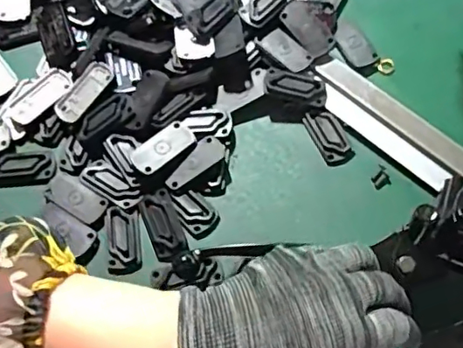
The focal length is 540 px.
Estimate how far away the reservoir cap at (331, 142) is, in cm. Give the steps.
Opposite edges: (313, 111), (343, 164)
Physical size ≈ 4.6 cm
Size in pixels = √((343 − 313)² + (164 − 111)²) = 61 px
Depth = focal length × physical size / size in pixels = 540 × 4.6 / 61 = 40.7 cm
